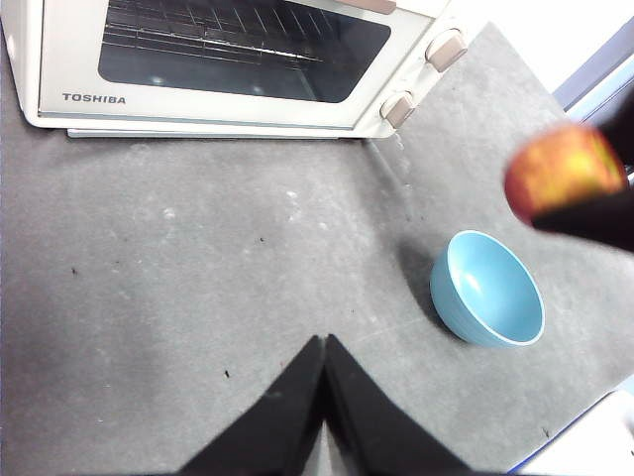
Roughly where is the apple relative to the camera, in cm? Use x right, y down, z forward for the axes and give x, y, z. 11.0, -2.7, 20.6
